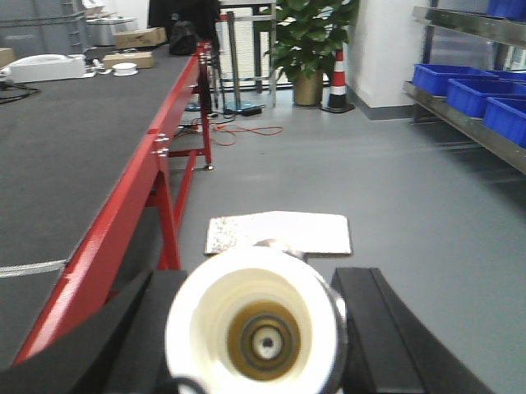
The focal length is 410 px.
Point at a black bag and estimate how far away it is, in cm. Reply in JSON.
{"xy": [183, 37], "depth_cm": 217.3}
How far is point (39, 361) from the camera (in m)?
0.08
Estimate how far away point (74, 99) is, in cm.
154.8
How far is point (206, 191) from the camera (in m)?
2.32
